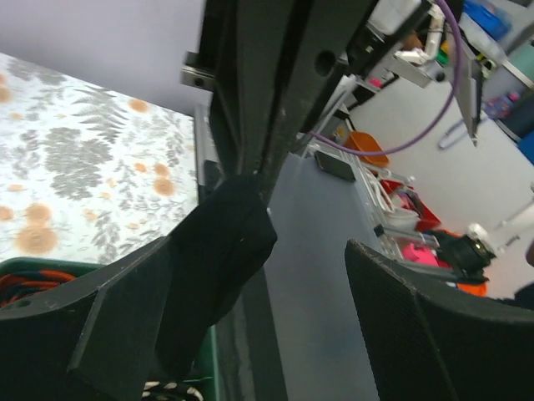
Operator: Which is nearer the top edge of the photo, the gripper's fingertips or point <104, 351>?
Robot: the gripper's fingertips
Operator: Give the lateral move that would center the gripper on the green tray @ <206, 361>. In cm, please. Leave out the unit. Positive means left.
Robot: +6.2
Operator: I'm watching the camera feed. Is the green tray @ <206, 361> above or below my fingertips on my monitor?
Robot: below
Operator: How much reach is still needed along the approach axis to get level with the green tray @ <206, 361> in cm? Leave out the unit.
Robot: 2.0
